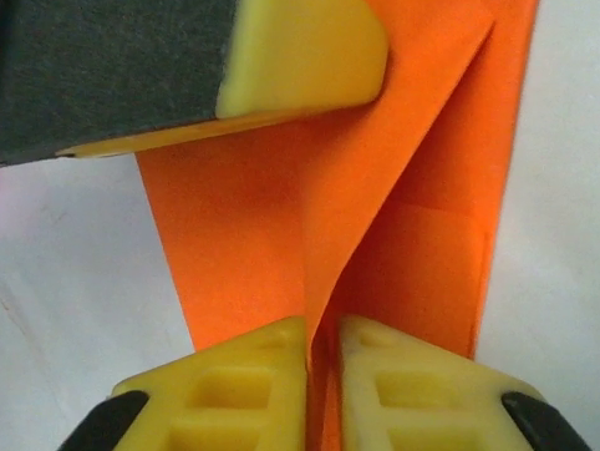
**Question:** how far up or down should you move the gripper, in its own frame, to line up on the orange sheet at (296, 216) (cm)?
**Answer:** Up 1.2 cm.

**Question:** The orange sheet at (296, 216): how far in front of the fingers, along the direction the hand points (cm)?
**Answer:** Approx. 2.6 cm.

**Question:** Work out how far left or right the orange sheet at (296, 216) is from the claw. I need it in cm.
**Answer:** Left 0.7 cm.

